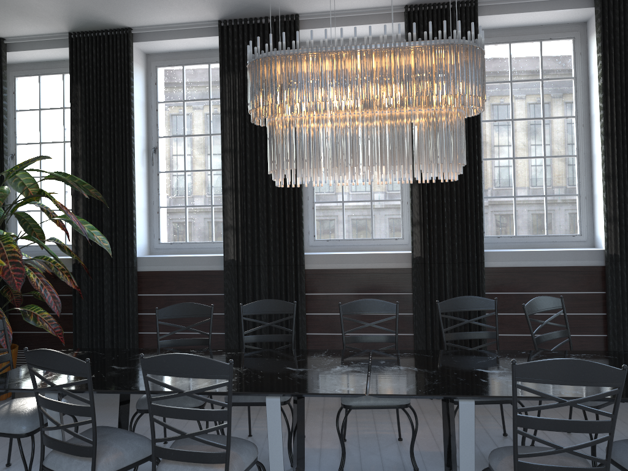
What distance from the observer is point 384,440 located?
3684 millimetres

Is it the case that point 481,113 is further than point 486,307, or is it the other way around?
point 481,113

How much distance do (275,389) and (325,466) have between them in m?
1.05

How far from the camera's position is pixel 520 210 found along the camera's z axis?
15.9 feet

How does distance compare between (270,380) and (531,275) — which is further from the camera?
(531,275)

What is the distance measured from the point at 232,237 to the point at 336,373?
2.25 m

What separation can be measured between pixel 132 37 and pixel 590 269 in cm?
446

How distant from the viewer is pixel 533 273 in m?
4.49

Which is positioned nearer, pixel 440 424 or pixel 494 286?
pixel 440 424

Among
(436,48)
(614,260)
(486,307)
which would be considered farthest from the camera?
(614,260)

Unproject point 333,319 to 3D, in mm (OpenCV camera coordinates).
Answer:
(173, 922, 4724)

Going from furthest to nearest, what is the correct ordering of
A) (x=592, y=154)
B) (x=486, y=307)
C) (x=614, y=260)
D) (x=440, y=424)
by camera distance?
1. (x=592, y=154)
2. (x=614, y=260)
3. (x=440, y=424)
4. (x=486, y=307)

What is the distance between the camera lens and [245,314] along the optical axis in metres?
3.82

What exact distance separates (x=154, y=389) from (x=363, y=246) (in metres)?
2.77

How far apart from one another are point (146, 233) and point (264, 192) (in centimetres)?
137

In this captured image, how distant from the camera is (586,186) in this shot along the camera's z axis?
4765 millimetres

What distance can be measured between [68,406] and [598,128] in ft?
14.4

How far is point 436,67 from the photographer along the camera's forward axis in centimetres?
266

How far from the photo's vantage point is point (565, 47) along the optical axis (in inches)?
190

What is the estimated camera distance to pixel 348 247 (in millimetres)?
5054

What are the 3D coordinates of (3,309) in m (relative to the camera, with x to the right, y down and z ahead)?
(-2.93, 0.90, 5.13)

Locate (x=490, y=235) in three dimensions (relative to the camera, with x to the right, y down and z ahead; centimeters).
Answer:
(159, 19, 490)

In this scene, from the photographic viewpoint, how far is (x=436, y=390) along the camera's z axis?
8.17 ft
